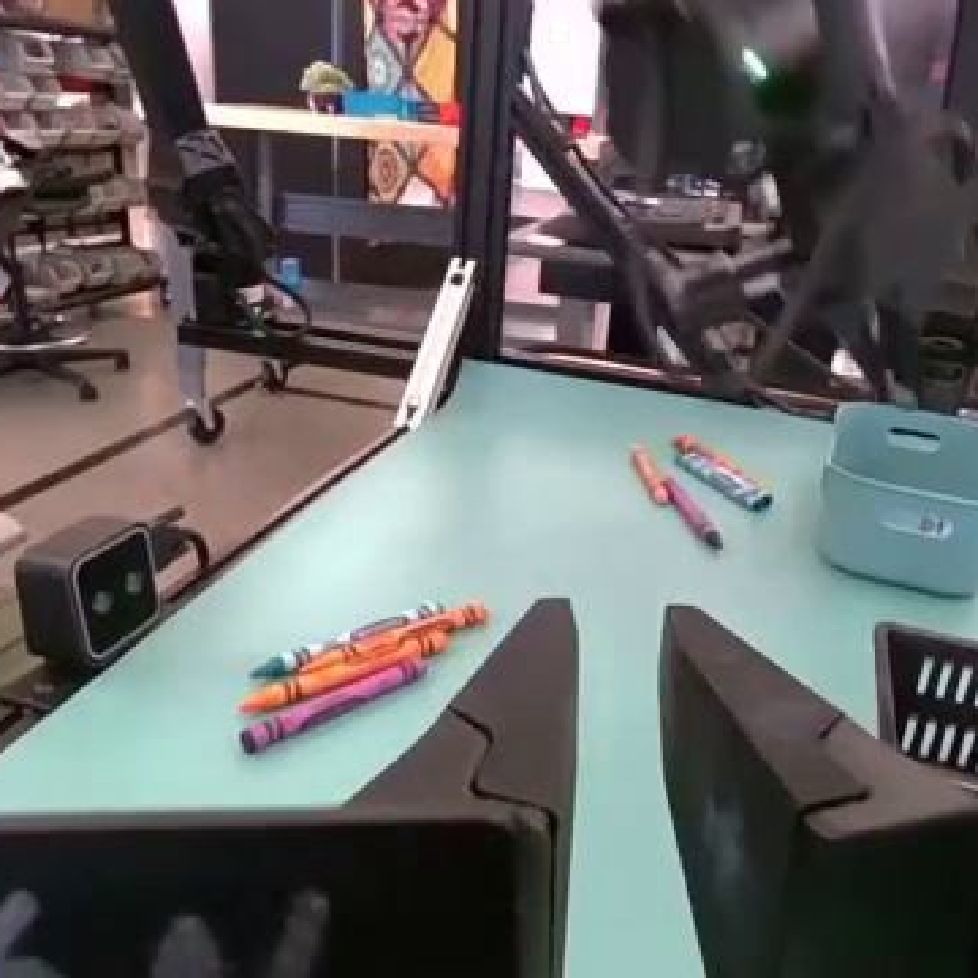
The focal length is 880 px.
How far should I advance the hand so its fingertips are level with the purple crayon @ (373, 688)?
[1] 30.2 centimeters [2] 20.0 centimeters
[2] 20.0 centimeters
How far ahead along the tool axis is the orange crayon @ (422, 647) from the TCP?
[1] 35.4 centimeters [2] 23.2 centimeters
[2] 23.2 centimeters
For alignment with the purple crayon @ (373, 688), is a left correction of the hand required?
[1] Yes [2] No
[1] Yes
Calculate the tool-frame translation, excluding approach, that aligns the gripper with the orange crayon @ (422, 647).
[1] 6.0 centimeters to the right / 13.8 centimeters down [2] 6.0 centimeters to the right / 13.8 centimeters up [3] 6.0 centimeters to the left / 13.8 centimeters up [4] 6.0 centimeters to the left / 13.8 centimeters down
[4] 6.0 centimeters to the left / 13.8 centimeters down
